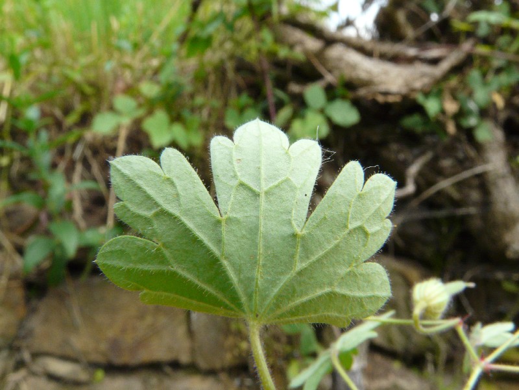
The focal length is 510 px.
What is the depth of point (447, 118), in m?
0.57
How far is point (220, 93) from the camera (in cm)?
63.1
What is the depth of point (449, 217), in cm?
61.7
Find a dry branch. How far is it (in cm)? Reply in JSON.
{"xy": [370, 67], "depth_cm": 58.1}
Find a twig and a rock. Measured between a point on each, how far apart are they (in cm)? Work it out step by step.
Twig: pixel (111, 191), depth ≈ 57.1 cm
Rock: pixel (107, 327), depth ≈ 58.2 cm
Gap in the image plane ≈ 15.6 cm
Depth gap = 58.2 - 57.1 = 1.1 cm
Straight-line distance = sqrt(gap in the image plane^2 + depth gap^2) = sqrt(15.6^2 + 1.1^2) = 15.6 cm
